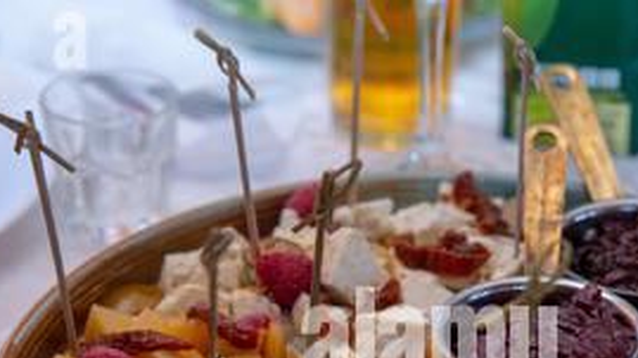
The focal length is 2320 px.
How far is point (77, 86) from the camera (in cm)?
105.0
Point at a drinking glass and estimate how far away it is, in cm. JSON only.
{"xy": [110, 150], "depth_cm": 100.5}
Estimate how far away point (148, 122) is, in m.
1.00
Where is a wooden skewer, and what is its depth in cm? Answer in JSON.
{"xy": [518, 231], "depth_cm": 93.5}
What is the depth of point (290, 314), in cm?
90.6
